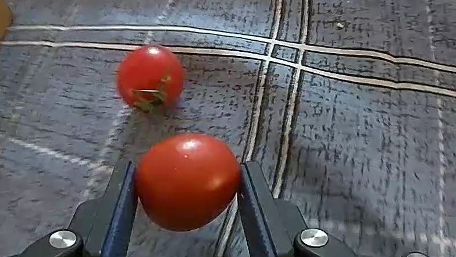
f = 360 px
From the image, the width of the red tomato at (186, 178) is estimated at 33 mm.
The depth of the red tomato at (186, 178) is 105 mm.
